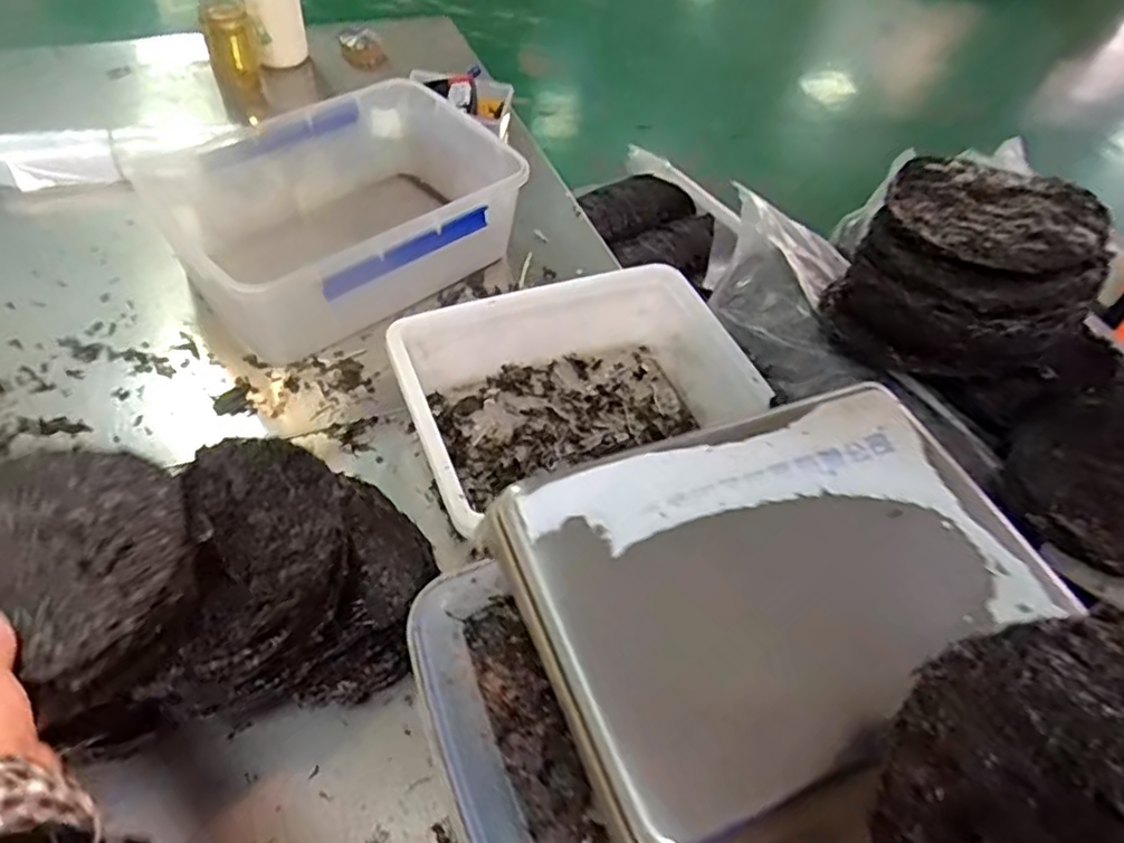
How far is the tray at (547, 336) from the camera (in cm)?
82.0
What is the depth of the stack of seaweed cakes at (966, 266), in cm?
72.7
